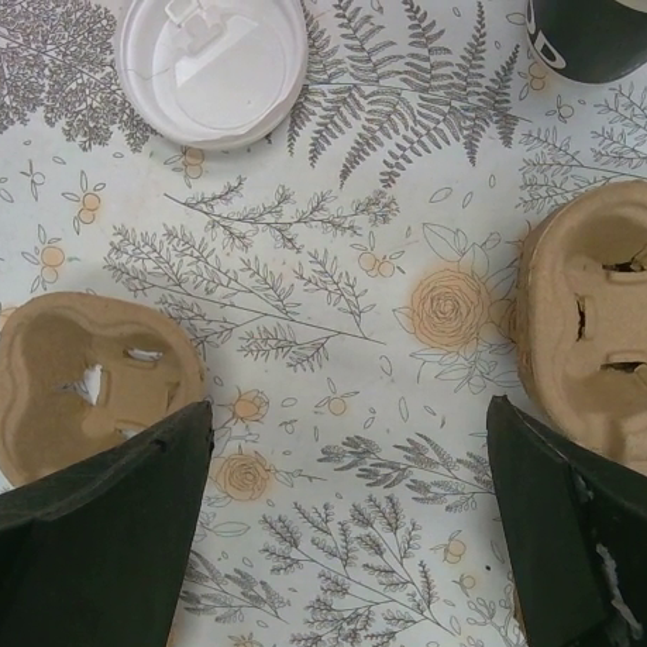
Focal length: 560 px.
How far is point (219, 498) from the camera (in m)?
0.302
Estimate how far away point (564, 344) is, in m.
0.217
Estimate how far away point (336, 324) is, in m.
0.288
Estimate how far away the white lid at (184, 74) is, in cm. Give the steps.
Physical size ~ 9.0 cm
Opposite edges: (119, 74), (305, 74)
Size in pixels = 305 - 119 = 186 px
Distance from the camera = focal length * physical size / size in pixels = 560 * 9.0 / 186 = 27.1 cm
